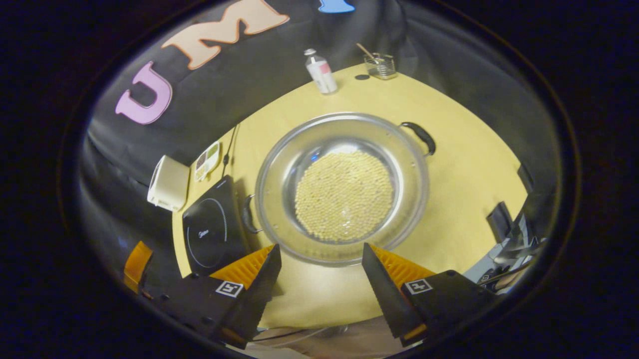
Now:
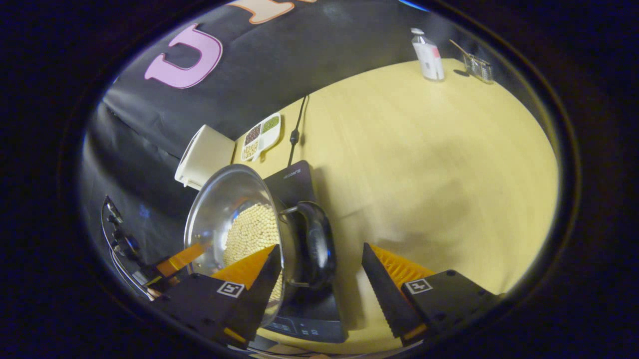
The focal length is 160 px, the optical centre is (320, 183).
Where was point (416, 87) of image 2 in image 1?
[312, 104]
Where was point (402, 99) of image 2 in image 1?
[297, 118]
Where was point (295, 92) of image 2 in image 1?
[230, 122]
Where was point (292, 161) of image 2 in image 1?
[223, 177]
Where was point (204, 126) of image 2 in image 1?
[164, 156]
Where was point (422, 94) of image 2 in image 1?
[314, 110]
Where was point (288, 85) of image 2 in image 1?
[222, 118]
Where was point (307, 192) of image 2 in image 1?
[229, 193]
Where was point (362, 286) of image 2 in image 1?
hidden
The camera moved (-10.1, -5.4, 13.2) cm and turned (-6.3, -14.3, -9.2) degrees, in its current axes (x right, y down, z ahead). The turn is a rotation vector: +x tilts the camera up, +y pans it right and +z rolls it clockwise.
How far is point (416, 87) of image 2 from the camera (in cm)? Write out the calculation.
In image 1: (312, 104)
Lens distortion: too large to triangulate
Depth ~ 26.2 cm
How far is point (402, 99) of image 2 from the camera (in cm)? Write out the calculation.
In image 1: (297, 118)
Lens distortion: too large to triangulate
Depth ~ 26.9 cm
